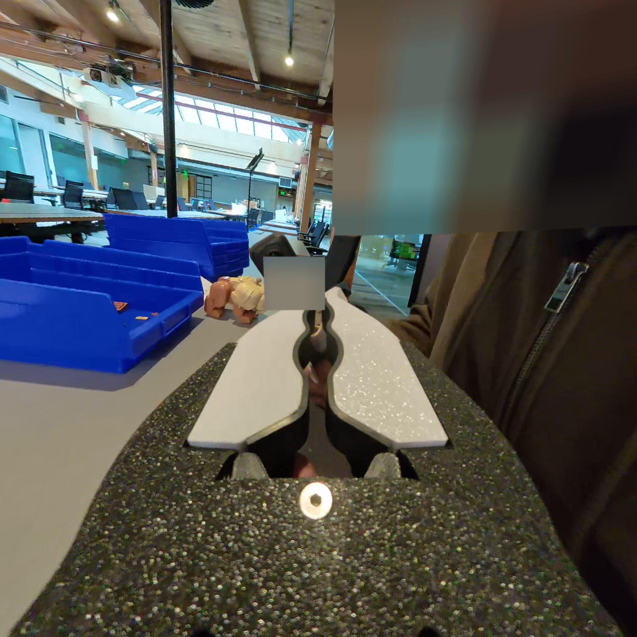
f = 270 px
What's the depth to the point at x=59, y=199? A rough figure will do.
About 483 centimetres
What's the depth to the point at x=374, y=432? A rough figure will do.
About 7 centimetres
What's the depth to the point at x=165, y=214? A rough figure will do.
About 399 centimetres
What's the depth to the point at x=618, y=441? A rough figure will do.
About 14 centimetres
What's the depth to the point at x=570, y=316? A rough figure will do.
About 17 centimetres
What's the depth to the point at x=102, y=318? A rough figure will do.
About 27 centimetres
is the point at x=602, y=597 further away than 30 centimetres from cam
No
